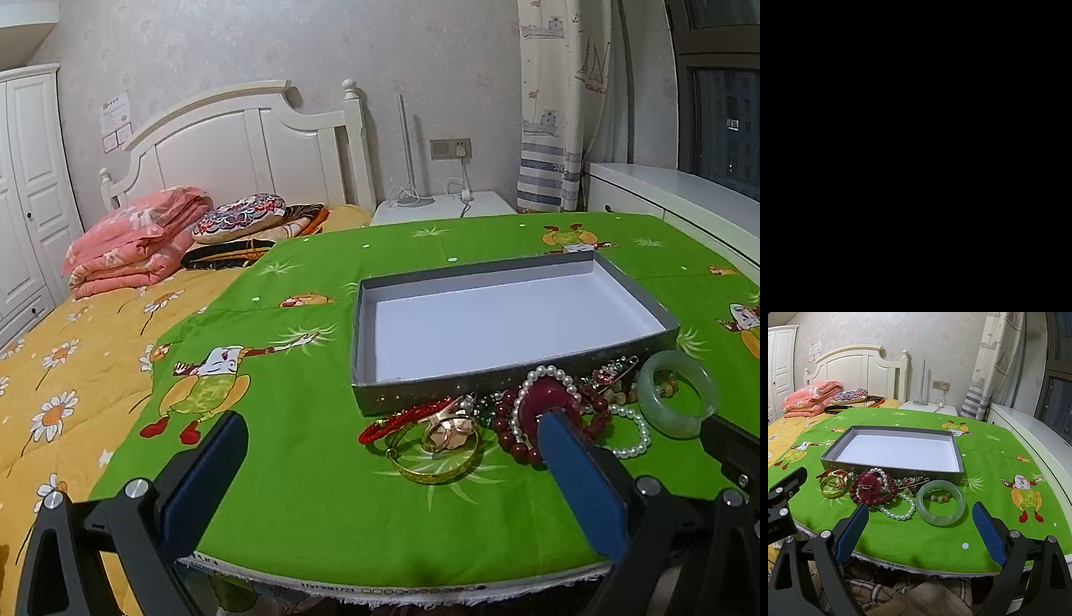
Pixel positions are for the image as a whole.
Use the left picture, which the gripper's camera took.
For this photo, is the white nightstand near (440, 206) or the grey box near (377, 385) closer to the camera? the grey box
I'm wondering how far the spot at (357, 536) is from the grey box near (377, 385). 10.4cm
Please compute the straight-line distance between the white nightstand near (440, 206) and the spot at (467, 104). 48.0cm
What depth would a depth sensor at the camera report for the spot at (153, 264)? 114.6cm
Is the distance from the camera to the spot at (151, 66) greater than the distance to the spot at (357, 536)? yes
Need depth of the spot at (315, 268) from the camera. 51.9cm
